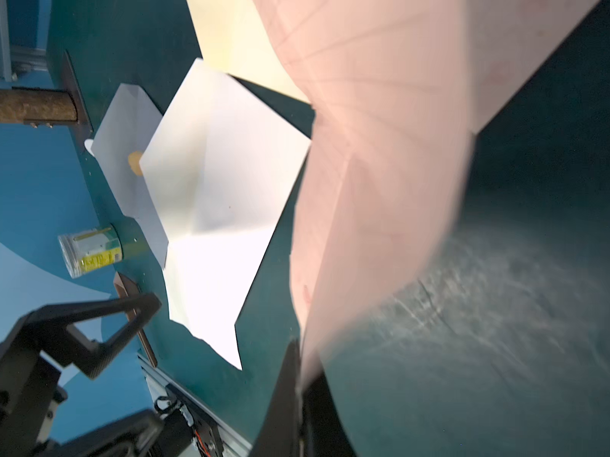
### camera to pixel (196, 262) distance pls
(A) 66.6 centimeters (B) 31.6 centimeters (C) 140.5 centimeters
(B) 31.6 centimeters

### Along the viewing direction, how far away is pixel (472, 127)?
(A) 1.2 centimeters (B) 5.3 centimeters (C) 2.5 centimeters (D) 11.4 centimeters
(D) 11.4 centimeters

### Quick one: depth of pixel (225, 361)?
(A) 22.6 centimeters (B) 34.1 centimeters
(B) 34.1 centimeters

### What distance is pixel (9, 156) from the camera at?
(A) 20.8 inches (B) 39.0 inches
(A) 20.8 inches

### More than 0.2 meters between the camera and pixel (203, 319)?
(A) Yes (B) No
(A) Yes

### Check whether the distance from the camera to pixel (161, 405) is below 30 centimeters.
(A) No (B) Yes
(A) No

